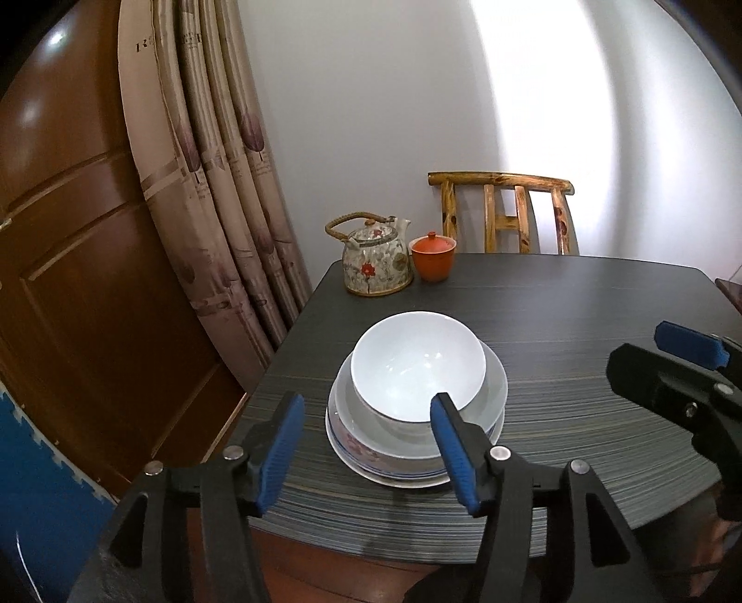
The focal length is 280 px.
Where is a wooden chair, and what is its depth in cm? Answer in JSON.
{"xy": [523, 220], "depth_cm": 62.7}
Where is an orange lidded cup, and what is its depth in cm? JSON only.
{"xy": [434, 258], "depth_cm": 47.4}
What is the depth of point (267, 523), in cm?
21.0
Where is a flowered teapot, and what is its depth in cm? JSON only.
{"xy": [378, 260], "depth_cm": 47.6}
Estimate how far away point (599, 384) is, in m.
0.261
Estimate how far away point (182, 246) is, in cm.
63.5
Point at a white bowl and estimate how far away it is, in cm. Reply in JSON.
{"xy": [418, 371], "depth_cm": 22.5}
